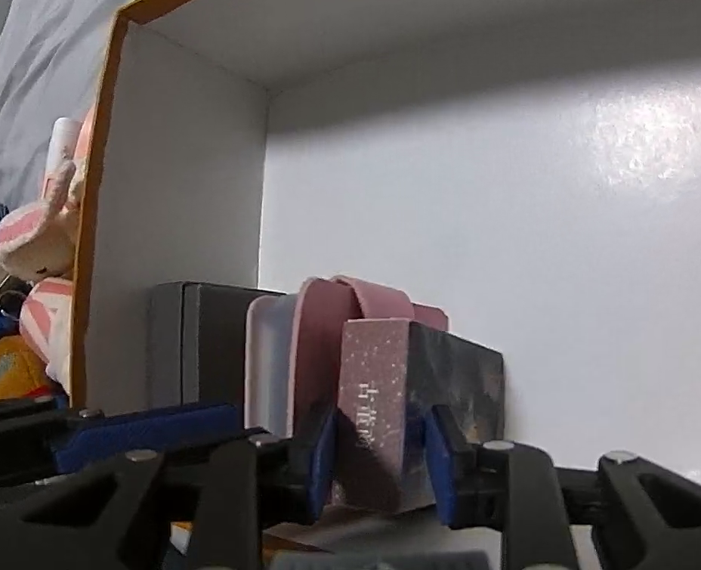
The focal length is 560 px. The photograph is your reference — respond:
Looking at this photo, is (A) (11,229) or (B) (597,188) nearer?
(B) (597,188)

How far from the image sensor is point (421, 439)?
132mm

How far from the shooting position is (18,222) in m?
0.30

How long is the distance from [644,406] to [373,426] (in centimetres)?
11.0

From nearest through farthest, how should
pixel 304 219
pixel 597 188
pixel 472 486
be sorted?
pixel 472 486 → pixel 597 188 → pixel 304 219

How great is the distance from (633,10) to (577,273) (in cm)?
11.0

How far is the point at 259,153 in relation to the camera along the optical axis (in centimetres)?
28.9

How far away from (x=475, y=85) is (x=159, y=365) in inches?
6.93

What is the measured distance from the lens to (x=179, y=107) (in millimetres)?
250

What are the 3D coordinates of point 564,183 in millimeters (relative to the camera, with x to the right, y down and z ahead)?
(80, -38, 202)

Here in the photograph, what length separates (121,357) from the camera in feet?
0.73

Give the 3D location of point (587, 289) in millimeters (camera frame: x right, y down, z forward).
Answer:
(86, 2, 194)

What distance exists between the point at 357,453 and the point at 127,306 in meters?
0.14

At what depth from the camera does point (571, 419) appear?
19.4 cm

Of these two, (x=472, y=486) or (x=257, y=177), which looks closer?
(x=472, y=486)

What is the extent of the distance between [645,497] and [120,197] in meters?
0.22

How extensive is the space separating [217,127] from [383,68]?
85 mm

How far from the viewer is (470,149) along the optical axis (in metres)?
0.23

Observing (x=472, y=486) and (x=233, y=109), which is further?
(x=233, y=109)

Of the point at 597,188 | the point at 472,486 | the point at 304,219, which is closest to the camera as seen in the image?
the point at 472,486

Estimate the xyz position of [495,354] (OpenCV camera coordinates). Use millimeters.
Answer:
(53, 26, 203)

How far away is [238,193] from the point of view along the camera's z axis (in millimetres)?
279

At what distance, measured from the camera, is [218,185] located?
0.27 m
